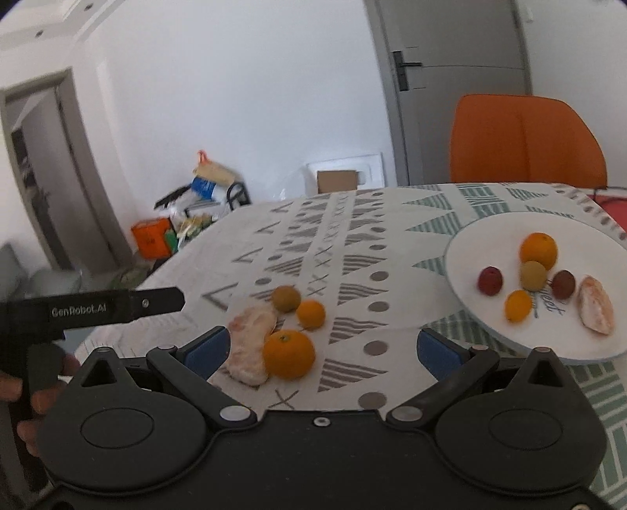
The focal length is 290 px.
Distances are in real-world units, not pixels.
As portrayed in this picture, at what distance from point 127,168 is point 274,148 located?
4.733 feet

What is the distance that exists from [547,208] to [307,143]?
5.092ft

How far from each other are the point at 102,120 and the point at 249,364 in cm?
275.9

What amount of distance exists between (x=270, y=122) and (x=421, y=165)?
3.112 feet

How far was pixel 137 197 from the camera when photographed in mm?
2221

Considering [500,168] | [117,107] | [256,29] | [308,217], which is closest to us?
[308,217]

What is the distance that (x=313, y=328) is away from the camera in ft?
0.827

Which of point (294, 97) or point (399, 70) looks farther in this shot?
point (294, 97)

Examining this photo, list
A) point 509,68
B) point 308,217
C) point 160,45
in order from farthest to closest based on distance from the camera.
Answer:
1. point 160,45
2. point 509,68
3. point 308,217

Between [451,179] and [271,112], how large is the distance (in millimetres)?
1370

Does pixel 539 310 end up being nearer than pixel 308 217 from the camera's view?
Yes

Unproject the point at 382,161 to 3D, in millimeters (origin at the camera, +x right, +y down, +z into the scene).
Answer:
(352, -574, 1618)

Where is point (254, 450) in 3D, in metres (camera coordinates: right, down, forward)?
(-0.013, 0.036, 0.046)

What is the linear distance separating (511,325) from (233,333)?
0.231 metres

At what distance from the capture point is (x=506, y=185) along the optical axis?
1.392 ft

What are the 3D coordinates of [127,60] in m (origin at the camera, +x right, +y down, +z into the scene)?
(-1.543, -1.579, 1.520)

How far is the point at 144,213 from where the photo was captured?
2.293 meters

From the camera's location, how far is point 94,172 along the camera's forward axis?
1.910 metres

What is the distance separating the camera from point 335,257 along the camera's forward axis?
1.100 ft

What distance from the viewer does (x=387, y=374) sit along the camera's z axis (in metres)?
0.194

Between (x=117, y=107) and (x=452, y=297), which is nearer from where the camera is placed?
(x=452, y=297)

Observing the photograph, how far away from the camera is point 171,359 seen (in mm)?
77

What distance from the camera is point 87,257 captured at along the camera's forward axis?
2106 millimetres
